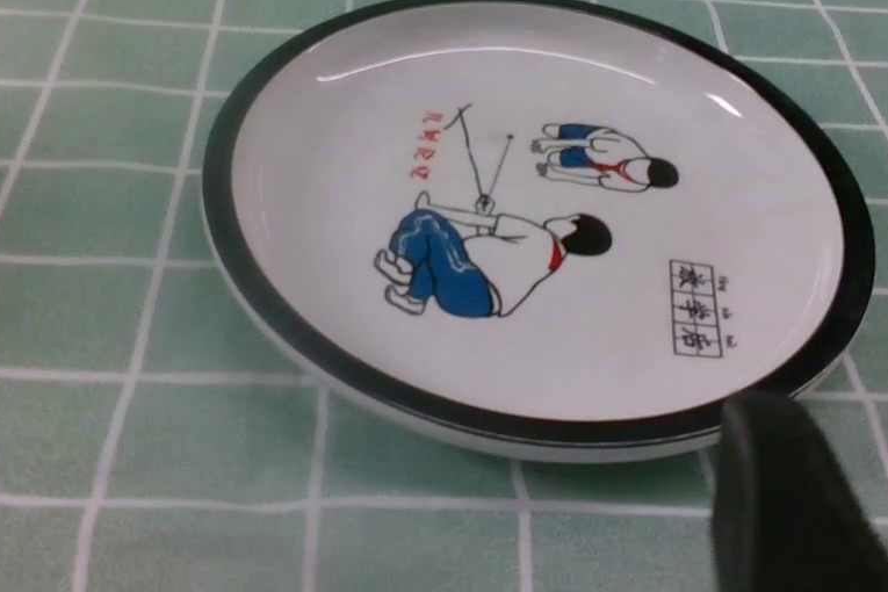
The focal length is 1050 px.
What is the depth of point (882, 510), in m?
0.26
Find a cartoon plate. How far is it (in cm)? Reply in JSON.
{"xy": [539, 222], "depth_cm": 31.1}
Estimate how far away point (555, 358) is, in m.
0.27
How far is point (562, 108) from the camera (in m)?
0.35
